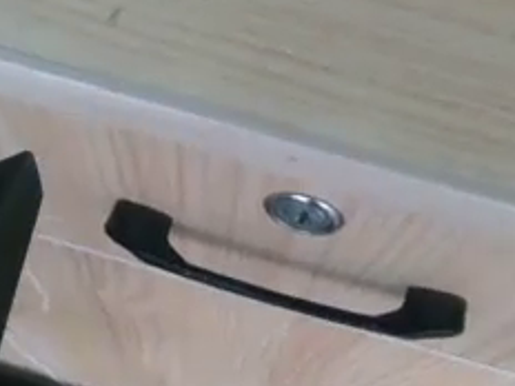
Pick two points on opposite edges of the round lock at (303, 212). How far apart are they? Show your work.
Actual size ≈ 2.6 cm
Edge pixels: (262, 202), (342, 222)
Size in the image = √((342 − 262)² + (222 − 202)²) = 82 px
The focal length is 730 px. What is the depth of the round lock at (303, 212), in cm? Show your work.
Depth = focal length × actual size ÷ size in the image = 730 × 2.6 ÷ 82 = 23.1 cm
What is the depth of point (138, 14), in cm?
20.1
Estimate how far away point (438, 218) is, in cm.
21.4
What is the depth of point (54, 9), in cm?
19.8
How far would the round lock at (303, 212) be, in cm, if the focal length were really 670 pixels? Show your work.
Depth = focal length × actual size ÷ size in the image = 670 × 2.6 ÷ 82 = 21.2 cm
